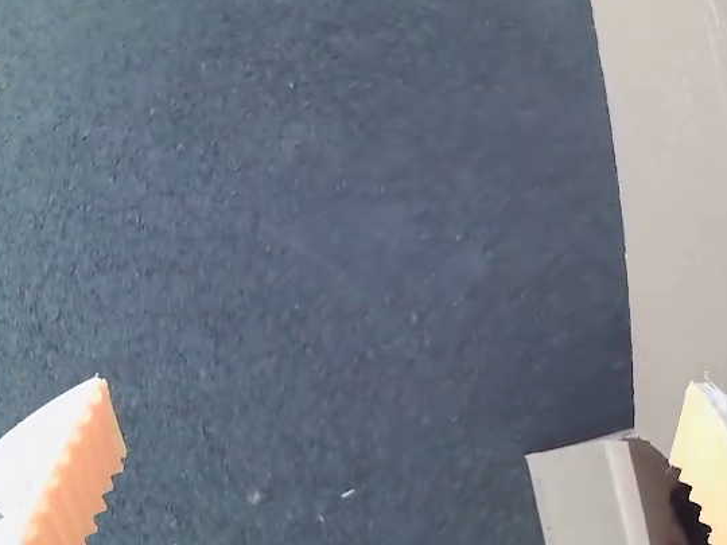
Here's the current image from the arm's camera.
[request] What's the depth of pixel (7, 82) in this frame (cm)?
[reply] 29.3 cm
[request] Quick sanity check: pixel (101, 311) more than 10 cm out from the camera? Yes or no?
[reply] yes
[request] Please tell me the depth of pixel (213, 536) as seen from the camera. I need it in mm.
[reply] 243 mm
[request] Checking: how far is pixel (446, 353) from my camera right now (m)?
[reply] 0.265 m
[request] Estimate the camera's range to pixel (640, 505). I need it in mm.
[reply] 165 mm
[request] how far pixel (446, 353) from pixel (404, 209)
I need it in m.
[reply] 0.057 m
